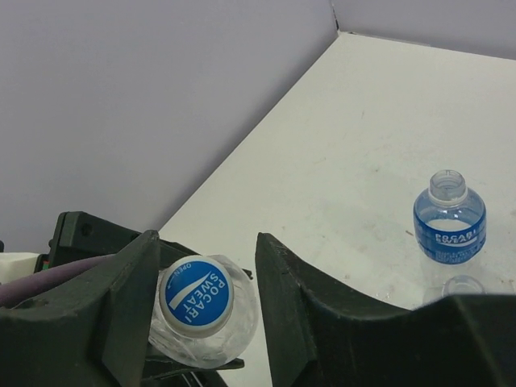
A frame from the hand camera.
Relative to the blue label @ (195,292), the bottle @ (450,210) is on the right in the image.
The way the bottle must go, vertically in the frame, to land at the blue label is down.
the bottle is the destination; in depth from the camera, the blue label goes farther
